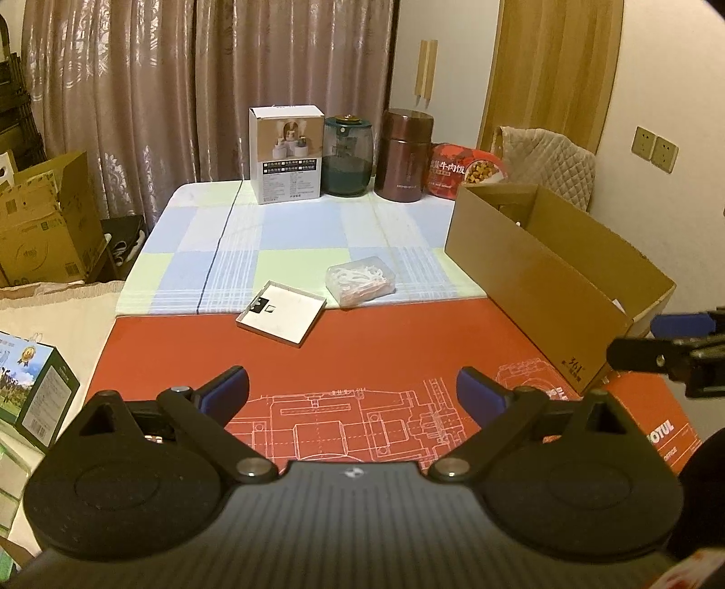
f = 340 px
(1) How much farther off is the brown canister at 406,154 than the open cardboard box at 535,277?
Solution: Close to 273 mm.
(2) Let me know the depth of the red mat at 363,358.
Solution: Approximately 385 mm.
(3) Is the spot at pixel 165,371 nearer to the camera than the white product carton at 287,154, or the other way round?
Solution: Pretty sure it's the spot at pixel 165,371.
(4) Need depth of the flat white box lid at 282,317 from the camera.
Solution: Maybe 420 mm.
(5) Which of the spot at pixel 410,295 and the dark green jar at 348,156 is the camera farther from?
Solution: The dark green jar at 348,156 is deeper.
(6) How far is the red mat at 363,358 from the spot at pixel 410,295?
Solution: Straight line: 135 mm.
